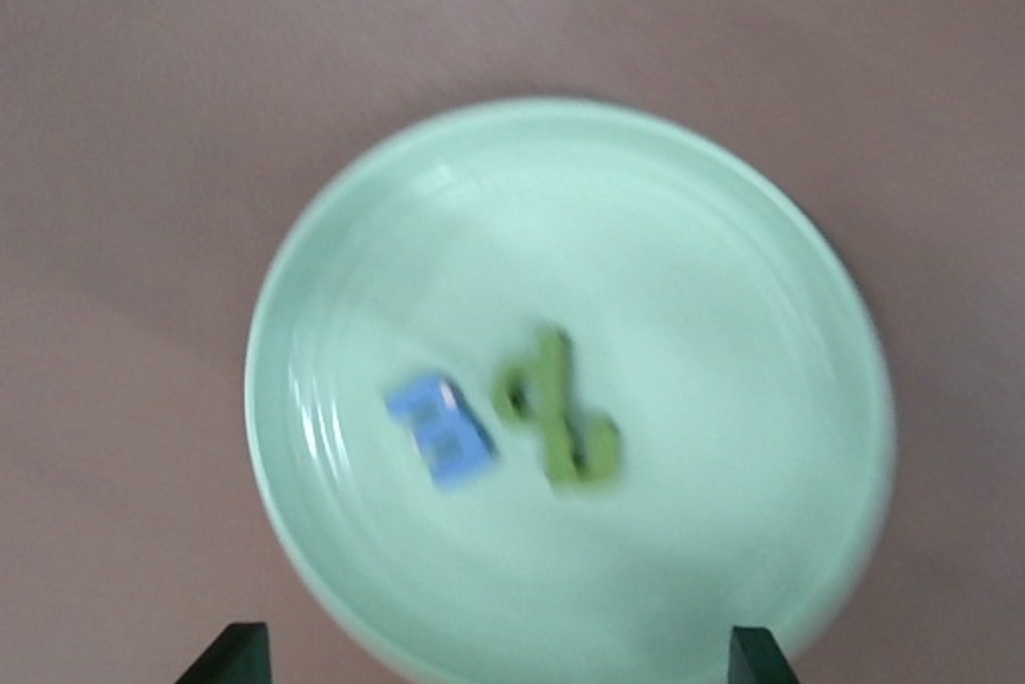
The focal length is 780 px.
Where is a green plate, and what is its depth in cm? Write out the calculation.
Location: (562, 606)
Edge pixels: (302, 577), (827, 247)
Span in the image = sqrt((827 - 302)^2 + (577 - 247)^2) = 620 px
True span: about 19.9 cm
Distance = focal length * true span / span in the image = 780 * 19.9 / 620 = 25.0 cm
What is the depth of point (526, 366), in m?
0.252
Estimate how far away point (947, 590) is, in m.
0.260
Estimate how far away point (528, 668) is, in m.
0.271
